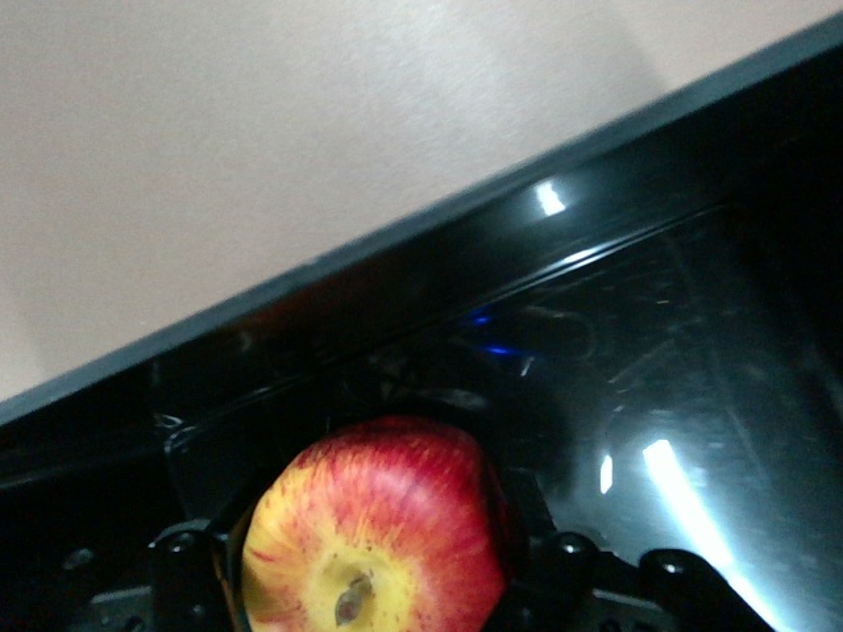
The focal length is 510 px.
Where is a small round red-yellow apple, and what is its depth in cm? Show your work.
Location: (378, 533)
Endpoints: (250, 524), (507, 524)
Span in the image = 507 - 250 = 257 px
Physical span ≈ 6.3 cm
Distance = focal length · physical span / span in the image = 510 · 6.3 / 257 = 12.5 cm
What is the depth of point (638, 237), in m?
0.163
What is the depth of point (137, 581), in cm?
10.9
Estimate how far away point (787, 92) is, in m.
0.077
